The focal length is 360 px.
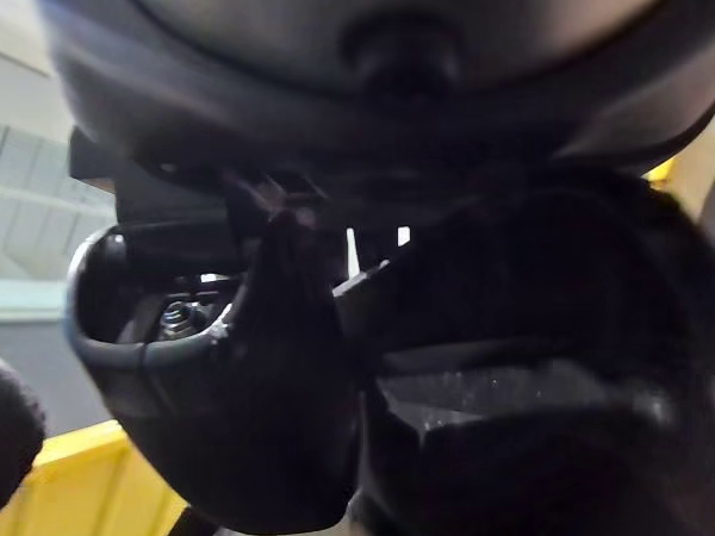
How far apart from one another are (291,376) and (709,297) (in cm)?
7.6

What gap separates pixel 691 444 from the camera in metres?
0.067

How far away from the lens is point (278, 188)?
6.6 cm

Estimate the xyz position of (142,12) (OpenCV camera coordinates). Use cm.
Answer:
(-2.7, -3.2, 4.6)

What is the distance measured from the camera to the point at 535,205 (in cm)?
6.8

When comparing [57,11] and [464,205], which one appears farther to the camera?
[464,205]

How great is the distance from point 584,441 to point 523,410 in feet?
0.041

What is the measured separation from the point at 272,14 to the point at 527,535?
95mm

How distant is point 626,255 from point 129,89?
0.087 meters

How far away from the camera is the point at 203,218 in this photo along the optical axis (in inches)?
2.61

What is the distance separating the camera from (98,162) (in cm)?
6.8

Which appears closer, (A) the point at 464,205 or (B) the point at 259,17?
(B) the point at 259,17

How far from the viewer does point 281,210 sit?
67mm

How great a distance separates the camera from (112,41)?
4.9 centimetres

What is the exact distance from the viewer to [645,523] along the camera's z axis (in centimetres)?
6.8

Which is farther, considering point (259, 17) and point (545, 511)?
point (545, 511)

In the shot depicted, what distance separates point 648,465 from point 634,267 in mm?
41

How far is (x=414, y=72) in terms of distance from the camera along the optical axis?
0.171ft

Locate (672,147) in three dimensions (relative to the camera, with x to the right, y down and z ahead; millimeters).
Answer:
(57, -22, 63)

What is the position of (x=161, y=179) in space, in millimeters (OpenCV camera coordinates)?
(-35, -16, 66)

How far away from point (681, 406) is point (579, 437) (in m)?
0.020
